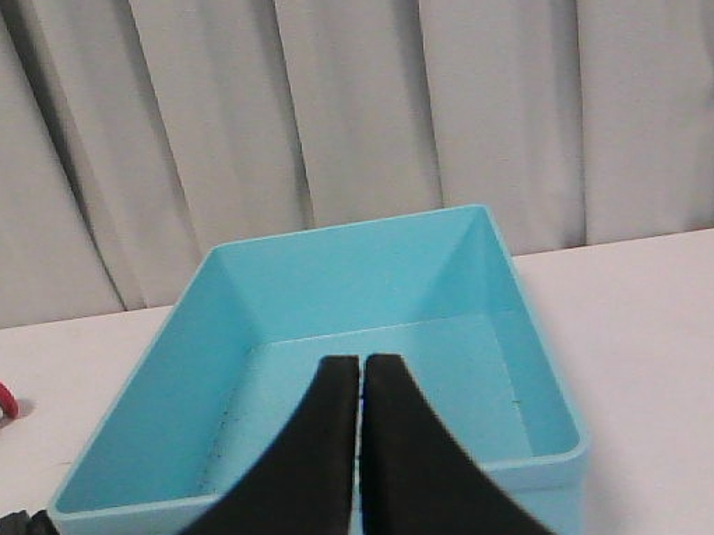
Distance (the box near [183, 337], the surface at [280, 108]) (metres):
0.255
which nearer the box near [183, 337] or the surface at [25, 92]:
box near [183, 337]
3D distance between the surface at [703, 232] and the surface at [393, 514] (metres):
0.703
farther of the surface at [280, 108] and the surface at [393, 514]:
surface at [280, 108]
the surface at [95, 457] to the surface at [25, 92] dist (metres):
0.434
